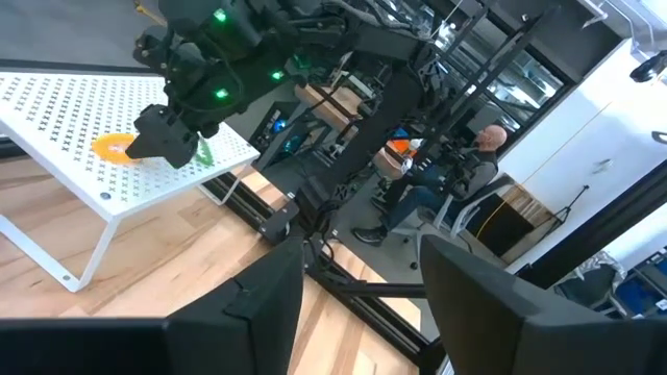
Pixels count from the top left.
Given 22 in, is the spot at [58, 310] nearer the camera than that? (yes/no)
yes
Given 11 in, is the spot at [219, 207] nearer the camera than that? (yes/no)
no
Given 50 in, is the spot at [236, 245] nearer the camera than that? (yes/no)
yes
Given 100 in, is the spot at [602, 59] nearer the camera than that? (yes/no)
no
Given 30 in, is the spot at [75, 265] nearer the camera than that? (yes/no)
yes
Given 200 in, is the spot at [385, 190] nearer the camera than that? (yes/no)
yes
